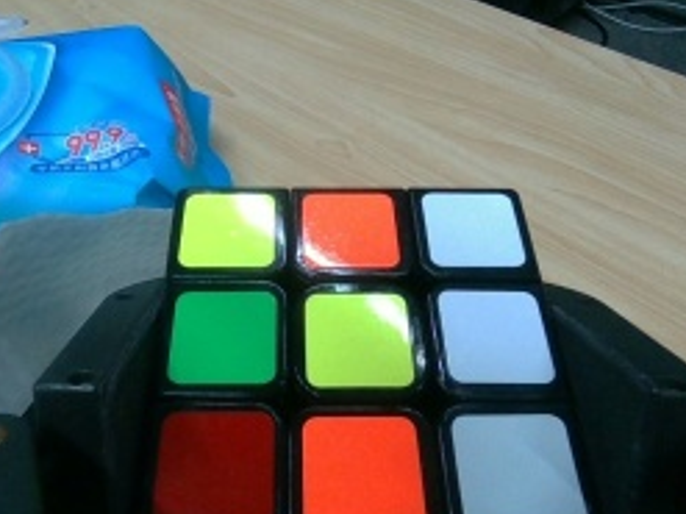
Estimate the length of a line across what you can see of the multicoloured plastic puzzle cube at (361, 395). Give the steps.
True span: about 5.0 cm
Opposite edges: (156, 395), (567, 395)
Span in the image = 567 - 156 = 411 px
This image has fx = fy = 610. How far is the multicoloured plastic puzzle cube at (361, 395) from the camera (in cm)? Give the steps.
Depth = focal length * true span / span in the image = 610 * 5.0 / 411 = 7.4 cm
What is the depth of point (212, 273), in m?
0.082
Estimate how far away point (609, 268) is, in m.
0.251
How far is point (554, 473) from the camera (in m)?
0.068
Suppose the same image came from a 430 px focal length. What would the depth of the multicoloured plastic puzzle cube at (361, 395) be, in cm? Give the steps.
Depth = focal length * true span / span in the image = 430 * 5.0 / 411 = 5.2 cm
